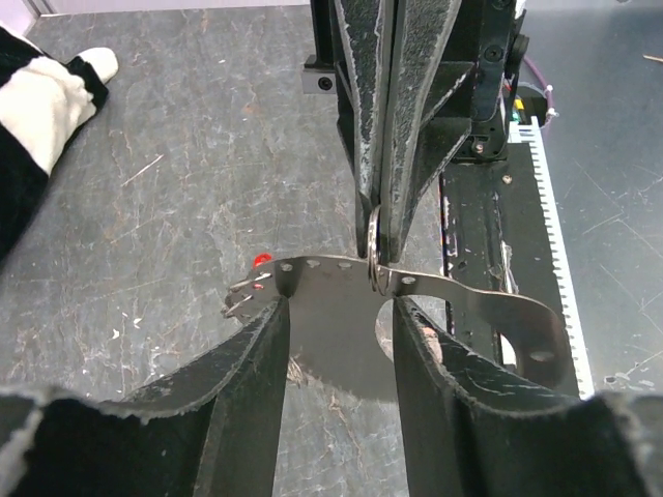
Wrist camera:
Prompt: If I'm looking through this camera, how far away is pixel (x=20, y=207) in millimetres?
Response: roughly 541 millimeters

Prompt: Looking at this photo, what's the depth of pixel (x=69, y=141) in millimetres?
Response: roughly 646 millimeters

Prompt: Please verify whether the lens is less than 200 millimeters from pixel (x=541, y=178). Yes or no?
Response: no

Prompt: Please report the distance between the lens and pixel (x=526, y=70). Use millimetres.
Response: roughly 628 millimeters

